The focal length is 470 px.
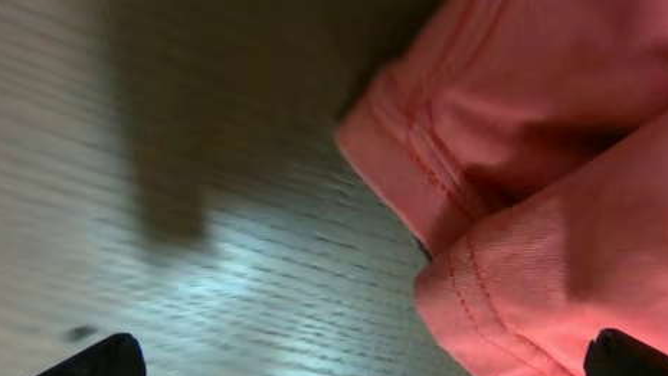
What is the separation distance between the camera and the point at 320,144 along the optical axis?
0.119 meters

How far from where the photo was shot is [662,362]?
0.073 m

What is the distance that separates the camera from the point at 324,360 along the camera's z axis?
0.140 meters

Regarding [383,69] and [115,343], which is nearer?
[115,343]

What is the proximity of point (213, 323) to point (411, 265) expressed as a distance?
5.8cm

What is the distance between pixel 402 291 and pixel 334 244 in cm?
2.5

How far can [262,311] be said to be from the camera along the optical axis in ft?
0.437

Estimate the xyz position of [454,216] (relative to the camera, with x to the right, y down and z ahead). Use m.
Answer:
(0.031, 0.007, 0.120)

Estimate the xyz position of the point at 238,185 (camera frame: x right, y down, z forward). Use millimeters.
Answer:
(-24, -1, 121)

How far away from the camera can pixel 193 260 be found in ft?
0.416

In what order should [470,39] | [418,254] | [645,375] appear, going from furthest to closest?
1. [418,254]
2. [470,39]
3. [645,375]

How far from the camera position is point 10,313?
5.03 inches

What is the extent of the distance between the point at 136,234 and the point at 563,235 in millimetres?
107

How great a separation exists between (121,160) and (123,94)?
0.053 ft

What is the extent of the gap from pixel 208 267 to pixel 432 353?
0.237 ft

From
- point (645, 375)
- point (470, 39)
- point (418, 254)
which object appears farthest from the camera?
point (418, 254)

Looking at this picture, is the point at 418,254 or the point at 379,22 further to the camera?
the point at 418,254

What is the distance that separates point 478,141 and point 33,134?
107mm

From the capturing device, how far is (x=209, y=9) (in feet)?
0.352

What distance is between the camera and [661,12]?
0.109m

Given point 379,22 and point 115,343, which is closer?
point 115,343

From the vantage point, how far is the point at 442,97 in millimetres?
112

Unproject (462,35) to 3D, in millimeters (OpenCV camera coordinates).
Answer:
(30, -36, 107)
